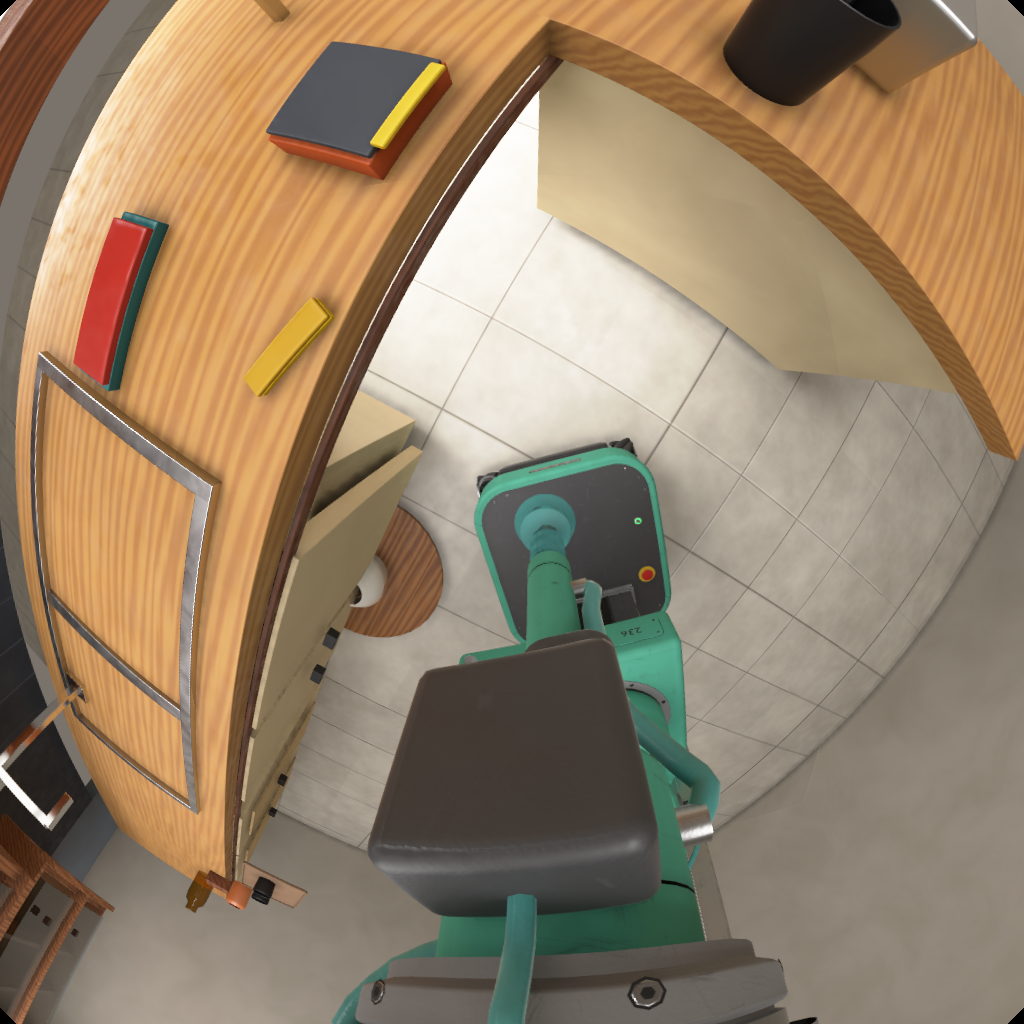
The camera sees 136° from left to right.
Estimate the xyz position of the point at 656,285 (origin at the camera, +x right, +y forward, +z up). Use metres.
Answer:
(0.439, 1.132, 0.689)

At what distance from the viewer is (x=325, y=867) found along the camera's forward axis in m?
2.031

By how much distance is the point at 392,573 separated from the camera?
57.42 inches

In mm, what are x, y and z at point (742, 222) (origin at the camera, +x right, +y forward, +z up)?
(400, 552, 502)

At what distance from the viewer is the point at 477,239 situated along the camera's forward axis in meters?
1.113

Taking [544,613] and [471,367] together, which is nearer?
[544,613]

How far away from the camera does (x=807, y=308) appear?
2.210ft

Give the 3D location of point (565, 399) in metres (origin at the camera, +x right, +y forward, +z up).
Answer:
(0.162, 1.268, 0.341)

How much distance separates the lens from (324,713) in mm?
1782

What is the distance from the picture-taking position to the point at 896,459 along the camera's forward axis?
124.5 centimetres

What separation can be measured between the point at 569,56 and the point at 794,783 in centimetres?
303.8

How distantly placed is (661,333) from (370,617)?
4.626ft

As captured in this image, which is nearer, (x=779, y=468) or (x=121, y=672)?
(x=121, y=672)

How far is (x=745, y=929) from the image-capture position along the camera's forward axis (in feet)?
4.351

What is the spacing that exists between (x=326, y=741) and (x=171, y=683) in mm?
1626

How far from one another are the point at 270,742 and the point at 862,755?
8.731ft

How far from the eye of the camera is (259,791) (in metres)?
1.016

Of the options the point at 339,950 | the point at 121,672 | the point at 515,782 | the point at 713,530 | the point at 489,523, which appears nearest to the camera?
the point at 515,782

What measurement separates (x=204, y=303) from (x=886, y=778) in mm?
2856

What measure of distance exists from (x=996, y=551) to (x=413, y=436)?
9.353 feet

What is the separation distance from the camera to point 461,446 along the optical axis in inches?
52.42

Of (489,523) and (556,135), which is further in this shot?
(489,523)

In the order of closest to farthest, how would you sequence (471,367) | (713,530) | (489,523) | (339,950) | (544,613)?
(544,613) → (489,523) → (471,367) → (713,530) → (339,950)
